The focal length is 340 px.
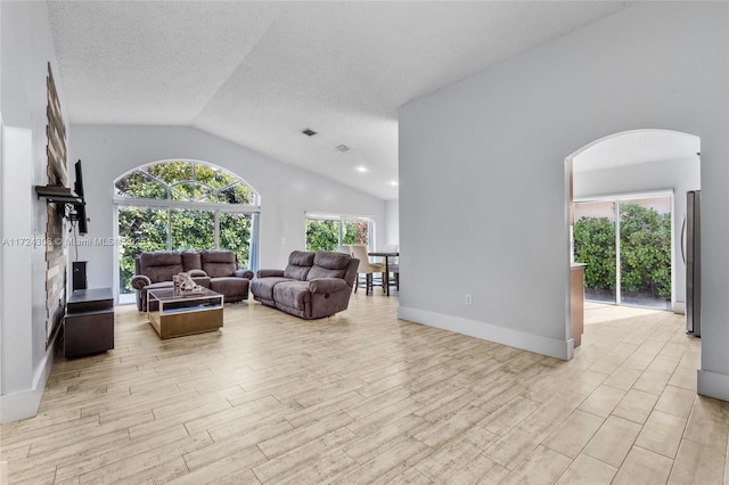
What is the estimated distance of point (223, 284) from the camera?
5840mm

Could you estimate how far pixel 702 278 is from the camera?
248cm

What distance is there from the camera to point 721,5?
7.61 ft

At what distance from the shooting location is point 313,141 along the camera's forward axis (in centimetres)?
659

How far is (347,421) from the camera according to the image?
80.8 inches

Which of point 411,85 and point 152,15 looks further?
point 411,85

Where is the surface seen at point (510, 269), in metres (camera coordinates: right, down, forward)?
(1.52, 0.28, 3.53)

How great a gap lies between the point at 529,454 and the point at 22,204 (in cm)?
335

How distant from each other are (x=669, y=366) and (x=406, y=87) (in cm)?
391

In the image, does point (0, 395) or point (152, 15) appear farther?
point (152, 15)

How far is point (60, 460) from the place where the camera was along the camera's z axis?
1.71 m

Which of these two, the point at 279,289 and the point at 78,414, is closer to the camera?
the point at 78,414

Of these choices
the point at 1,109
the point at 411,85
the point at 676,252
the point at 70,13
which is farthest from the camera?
the point at 676,252

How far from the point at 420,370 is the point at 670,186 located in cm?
496

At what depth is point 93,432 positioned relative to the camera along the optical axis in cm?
197

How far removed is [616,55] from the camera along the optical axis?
280 cm

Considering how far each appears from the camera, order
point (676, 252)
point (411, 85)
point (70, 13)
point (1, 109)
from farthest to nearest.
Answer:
point (676, 252) > point (411, 85) > point (70, 13) > point (1, 109)

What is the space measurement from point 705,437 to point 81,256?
7.94 meters

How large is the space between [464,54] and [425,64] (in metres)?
0.43

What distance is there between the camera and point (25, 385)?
216 centimetres

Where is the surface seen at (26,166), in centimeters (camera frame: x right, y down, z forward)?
(-220, -49, 221)

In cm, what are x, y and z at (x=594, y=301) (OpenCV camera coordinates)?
(398, 102, 589)

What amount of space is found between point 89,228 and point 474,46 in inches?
262
